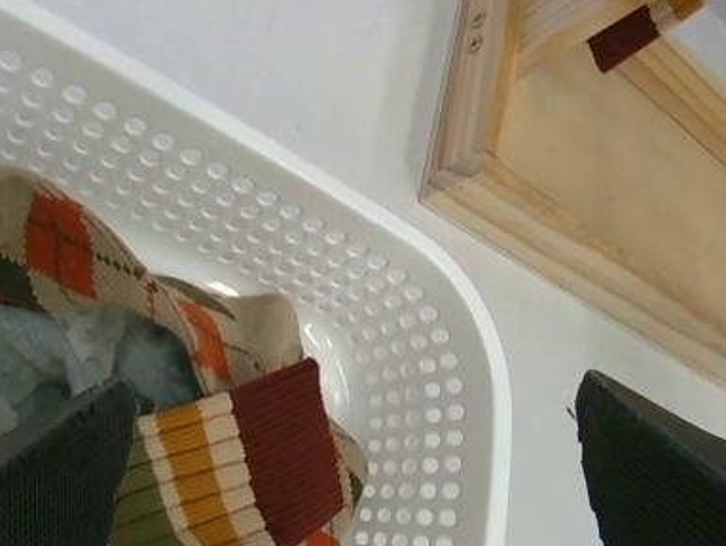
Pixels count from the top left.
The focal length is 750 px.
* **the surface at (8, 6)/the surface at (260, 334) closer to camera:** The surface at (8, 6)
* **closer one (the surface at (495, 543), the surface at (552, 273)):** The surface at (495, 543)
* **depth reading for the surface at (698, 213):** 25.3 in
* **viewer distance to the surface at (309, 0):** 17.3 in
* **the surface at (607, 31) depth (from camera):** 17.6 in
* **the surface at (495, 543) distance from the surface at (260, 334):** 5.3 in
